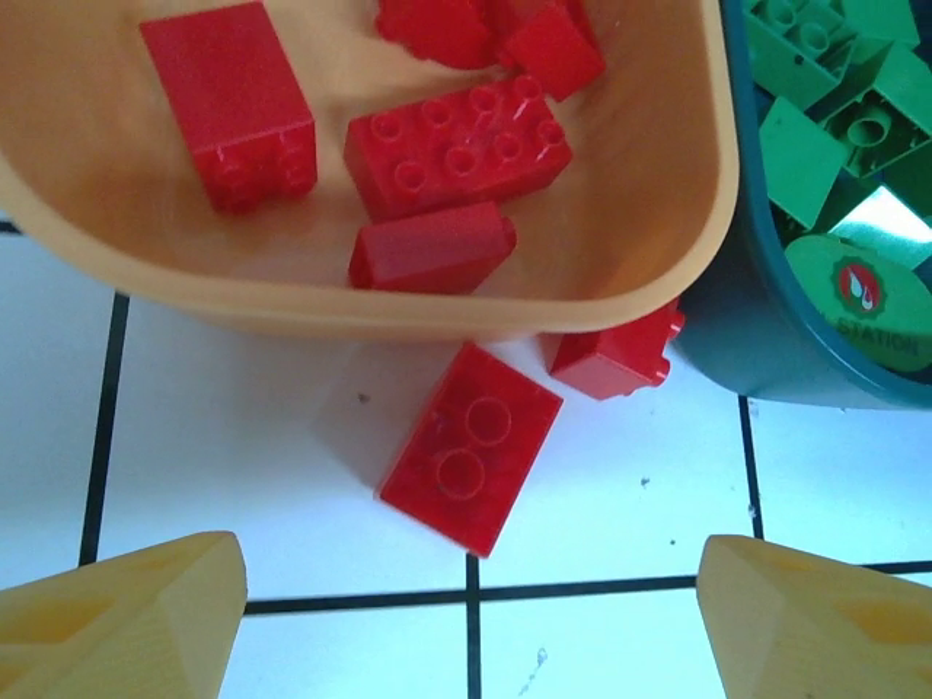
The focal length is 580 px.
If one person said the red plastic brick at column 457, row 476 is left of the green brick at column 804, row 159 and another said the green brick at column 804, row 159 is left of the red plastic brick at column 457, row 476, which claim would be wrong, the second claim or the first claim?
a) the first claim
b) the second claim
Answer: b
If the red lego at column 487, row 141 is dragged toward the green brick at column 804, row 159, which side of the red lego at column 487, row 141 leads, left or right?
a) right
b) left
Answer: a
In pixel coordinates where y counts downward from the top row, which of the red plastic brick at column 457, row 476 or the green brick at column 804, row 159 has the larger y value?
a) the red plastic brick
b) the green brick
Answer: a
